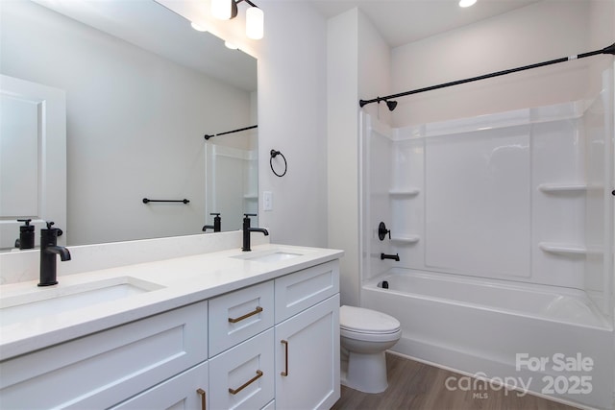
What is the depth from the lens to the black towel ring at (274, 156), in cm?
192.3
